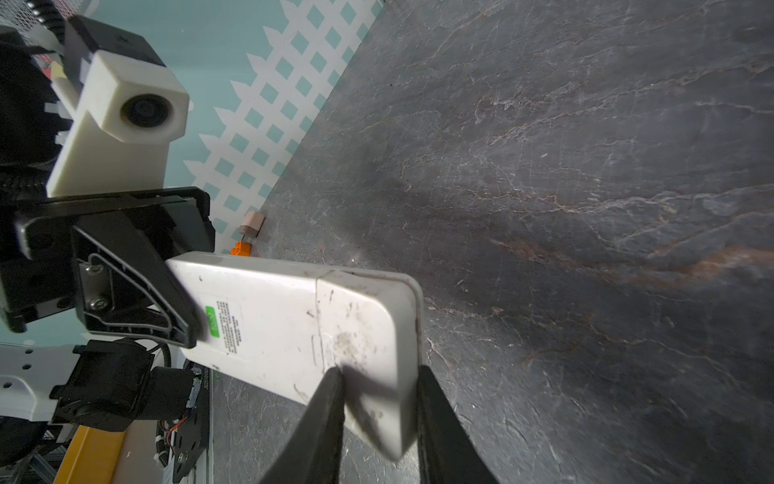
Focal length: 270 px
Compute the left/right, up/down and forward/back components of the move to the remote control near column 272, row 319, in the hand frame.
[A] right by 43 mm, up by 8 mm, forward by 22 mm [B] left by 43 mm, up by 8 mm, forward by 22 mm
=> [B] left by 43 mm, up by 8 mm, forward by 22 mm
